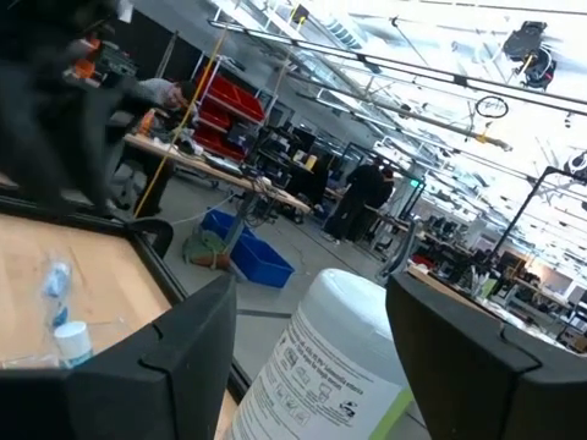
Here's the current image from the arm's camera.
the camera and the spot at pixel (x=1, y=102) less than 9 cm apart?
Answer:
No.
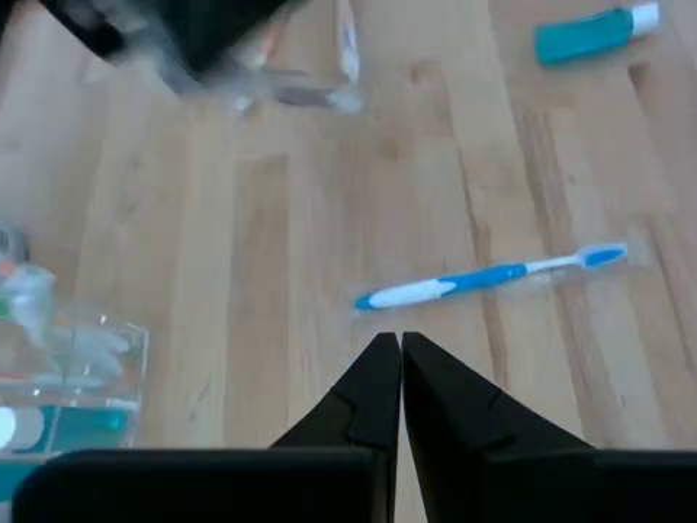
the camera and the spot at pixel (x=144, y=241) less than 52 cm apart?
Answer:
Yes.
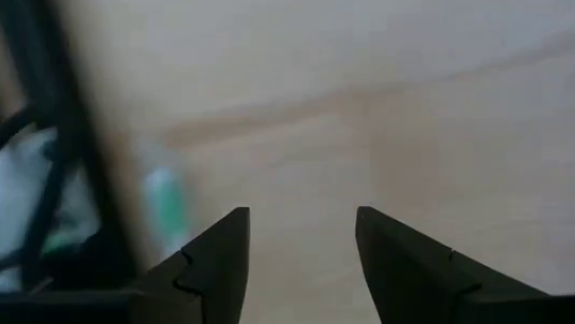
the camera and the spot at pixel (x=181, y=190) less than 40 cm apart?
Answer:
Yes.
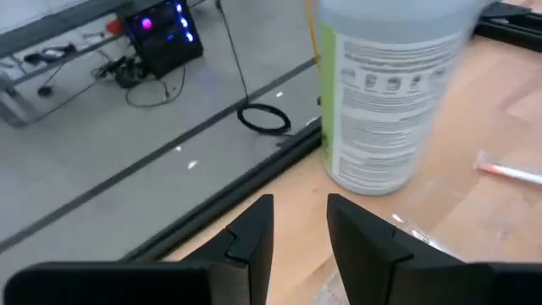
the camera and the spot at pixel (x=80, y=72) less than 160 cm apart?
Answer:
No.
